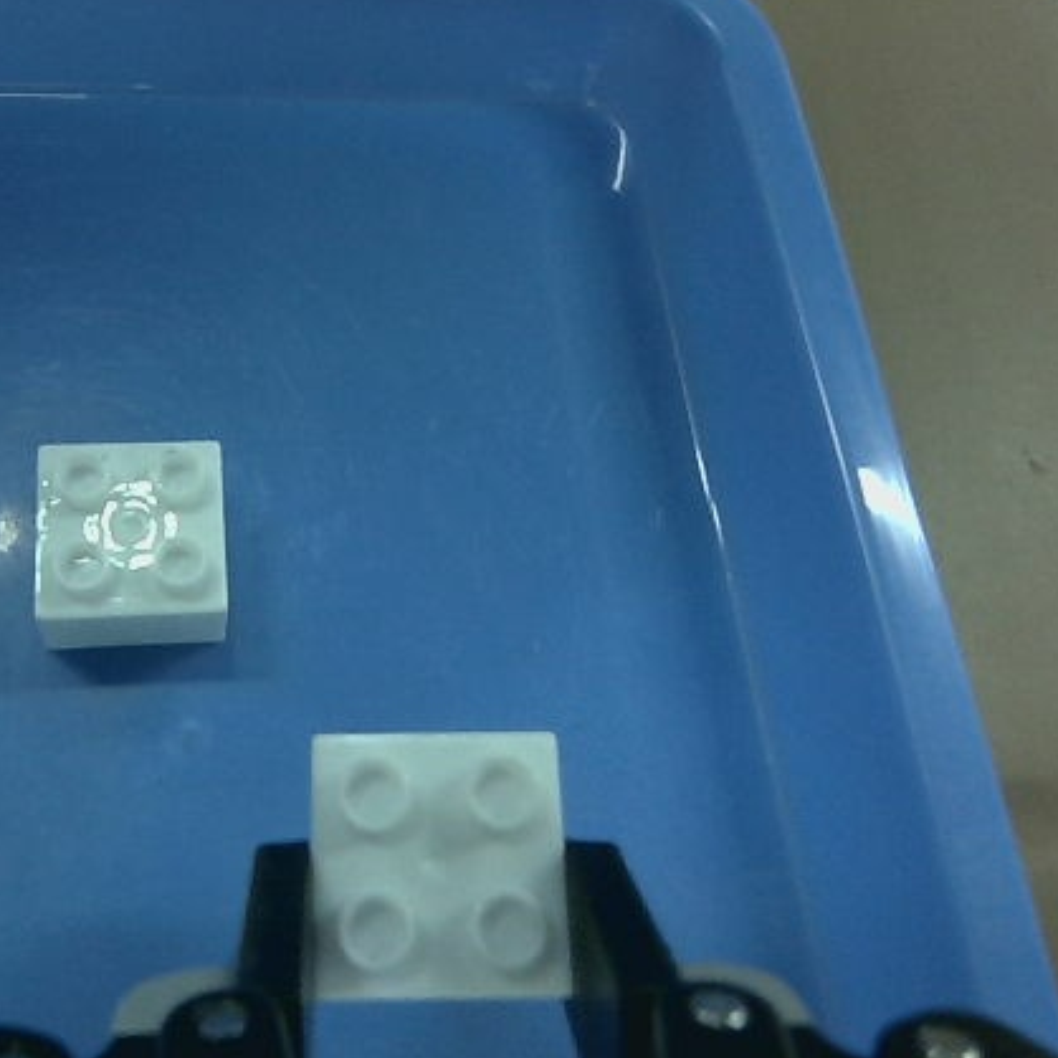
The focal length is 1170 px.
the block seen at (127, 515) measured width: 3 centimetres
the block seen at (127, 515) distance from viewpoint: 20 centimetres
